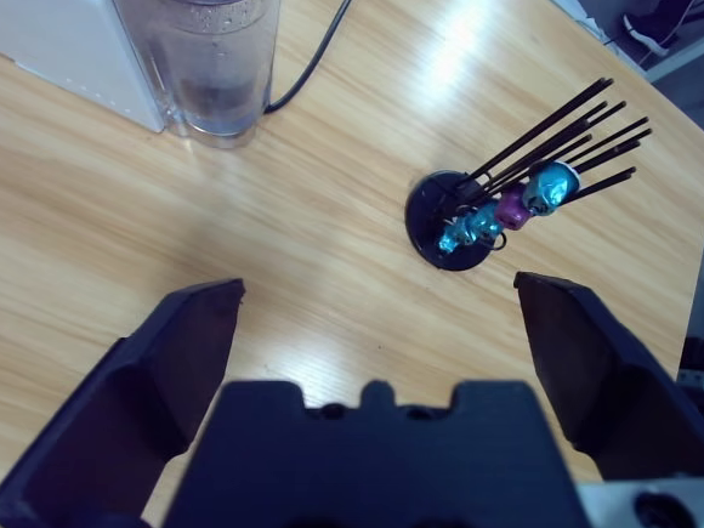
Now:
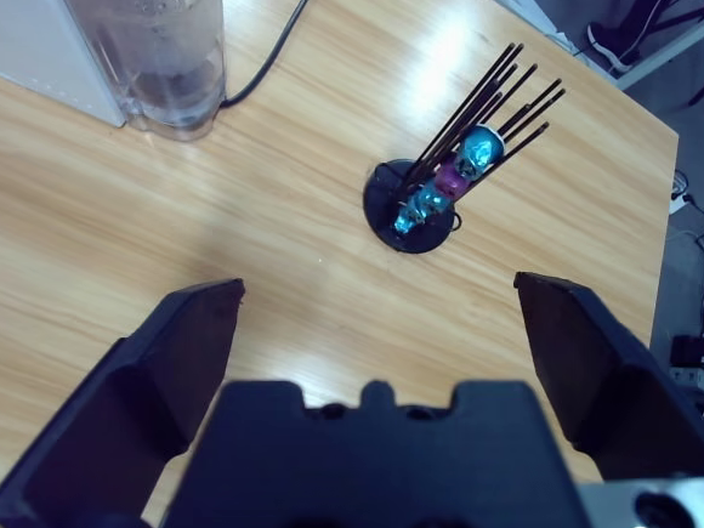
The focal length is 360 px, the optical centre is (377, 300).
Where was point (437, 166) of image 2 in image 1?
[498, 194]
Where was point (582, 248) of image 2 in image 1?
[620, 266]
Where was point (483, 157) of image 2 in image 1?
[558, 195]
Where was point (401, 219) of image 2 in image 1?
[446, 238]
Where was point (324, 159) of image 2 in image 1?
[367, 170]
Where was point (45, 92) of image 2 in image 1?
[78, 92]
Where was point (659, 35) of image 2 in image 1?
[694, 26]
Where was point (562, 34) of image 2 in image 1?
[592, 20]
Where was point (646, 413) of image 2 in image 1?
on the gripper
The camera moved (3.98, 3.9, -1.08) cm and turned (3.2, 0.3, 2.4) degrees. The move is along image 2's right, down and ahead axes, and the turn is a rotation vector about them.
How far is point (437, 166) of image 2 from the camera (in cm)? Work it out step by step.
In image 1: (498, 194)
Lens distortion: small
With the camera's turn undone = (498, 194) rotated by (-3.2, -0.3, -2.4) degrees = (490, 211)
Disparity in x = 490 − 437 = 53 px
Pixels from centre = 490 − 377 = 113 px
Depth = (focal length × move right − pixels from centre × move ahead) / disparity = (360 × 3.98 − 113 × (-1.08)) / 53 = (1432.8 − (-122.04)) / 53 = 1554.84 / 53 = 29.3 cm
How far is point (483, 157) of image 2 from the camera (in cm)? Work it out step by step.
In image 1: (558, 195)
Lens distortion: small
With the camera's turn undone = (558, 195) rotated by (-3.2, -0.3, -2.4) degrees = (549, 209)
Disparity in x = 549 − 483 = 66 px
Pixels from centre = 549 − 377 = 172 px
Depth = (focal length × move right − pixels from centre × move ahead) / disparity = (360 × 3.98 − 172 × (-1.08)) / 66 = (1432.8 − (-185.76)) / 66 = 1618.56 / 66 = 24.5 cm
